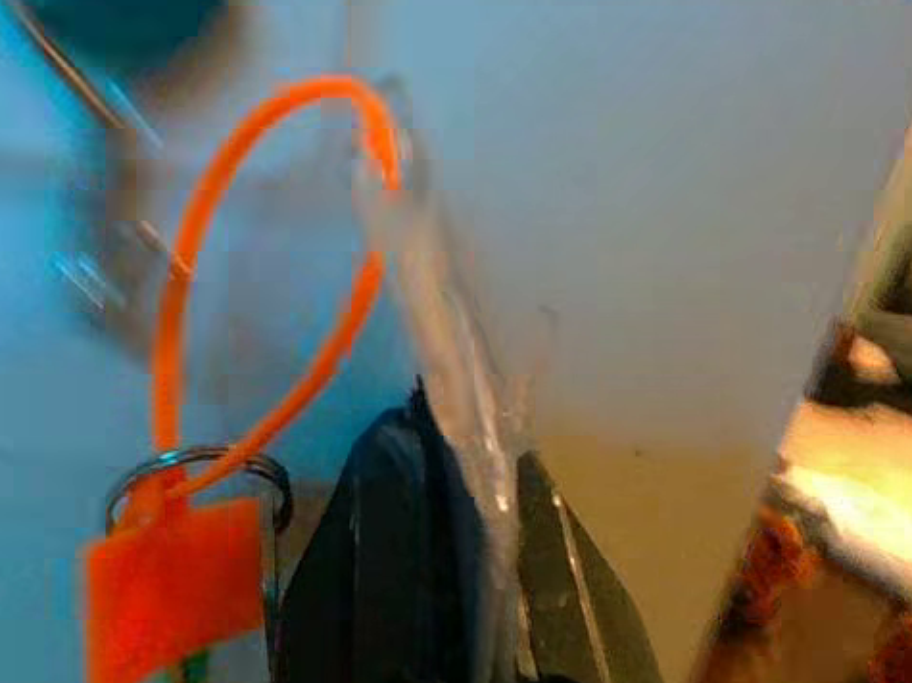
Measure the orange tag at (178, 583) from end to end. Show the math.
Physical span ≈ 2.2 cm
Opposite edges: (86, 630), (260, 543)
Span in the image = sqrt((260 - 86)^2 + (630 - 543)^2) = 195 px
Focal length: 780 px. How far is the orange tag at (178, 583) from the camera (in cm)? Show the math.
Depth = focal length * physical span / span in the image = 780 * 2.2 / 195 = 8.8 cm
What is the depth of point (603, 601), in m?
0.074
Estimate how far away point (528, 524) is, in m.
0.078
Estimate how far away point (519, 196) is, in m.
0.108
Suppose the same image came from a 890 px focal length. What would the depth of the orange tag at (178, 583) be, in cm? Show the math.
Depth = focal length * physical span / span in the image = 890 * 2.2 / 195 = 10.0 cm
